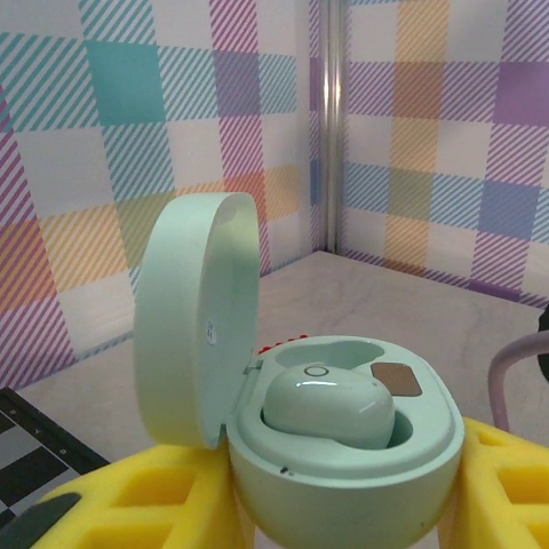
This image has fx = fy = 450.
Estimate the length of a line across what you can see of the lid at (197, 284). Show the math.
Physical size ≈ 3.6 cm
Edges: (187, 445), (204, 194)
Size in pixels = sqrt((204 - 187)^2 + (445 - 194)^2) = 252 px
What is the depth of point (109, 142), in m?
0.519
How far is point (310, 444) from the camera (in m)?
0.063
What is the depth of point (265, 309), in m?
0.649
